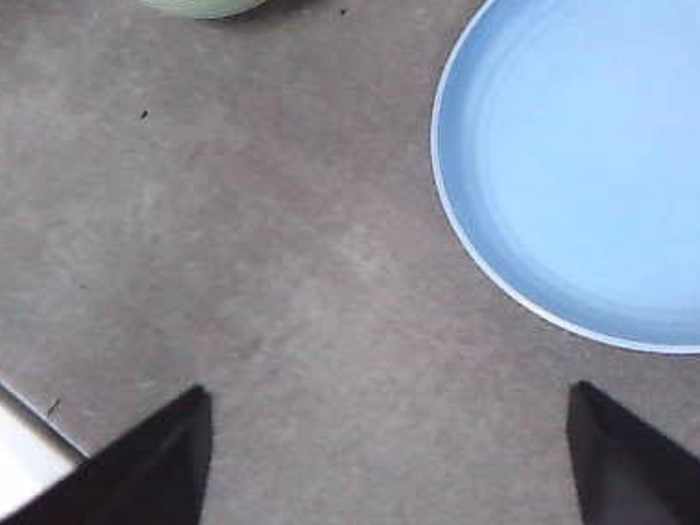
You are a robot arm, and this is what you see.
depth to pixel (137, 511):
4 inches
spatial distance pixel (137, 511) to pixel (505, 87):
13 inches
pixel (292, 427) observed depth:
15 inches
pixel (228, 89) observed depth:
18 inches
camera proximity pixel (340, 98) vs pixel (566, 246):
pixel (566, 246)
